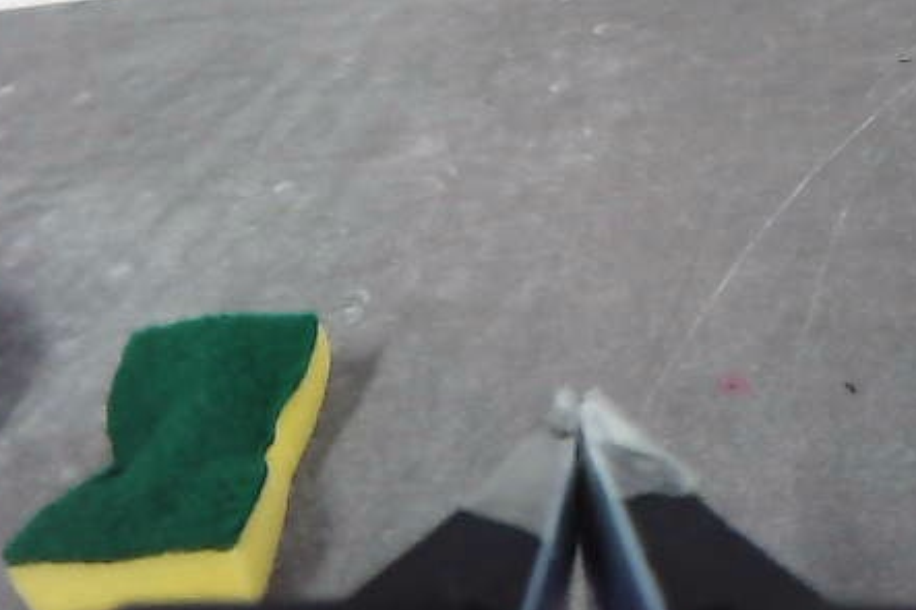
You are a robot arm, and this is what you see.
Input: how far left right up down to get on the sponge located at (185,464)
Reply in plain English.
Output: The offset is 11.4 centimetres to the left and 8.4 centimetres down.
